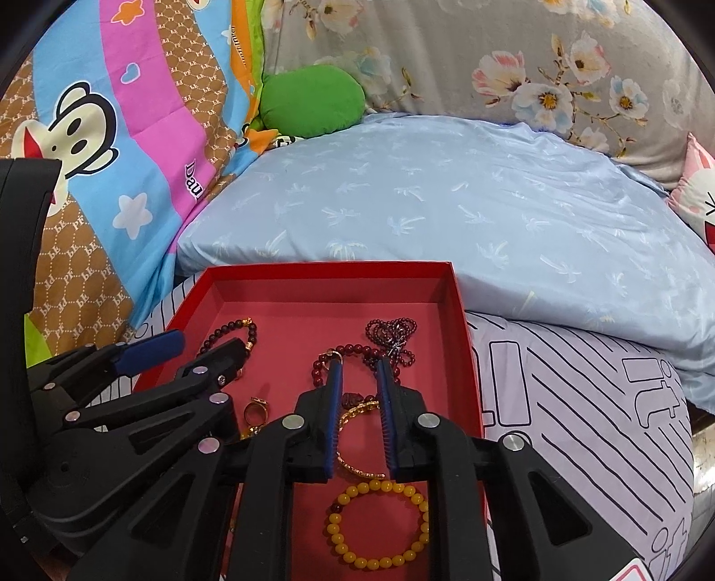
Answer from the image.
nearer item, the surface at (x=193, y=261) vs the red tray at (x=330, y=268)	The red tray at (x=330, y=268)
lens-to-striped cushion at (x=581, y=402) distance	160 millimetres
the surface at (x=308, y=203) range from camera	351 millimetres
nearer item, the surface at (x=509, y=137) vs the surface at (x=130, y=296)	The surface at (x=130, y=296)
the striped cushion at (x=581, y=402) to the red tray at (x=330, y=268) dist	248 millimetres
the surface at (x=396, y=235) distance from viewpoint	283 millimetres
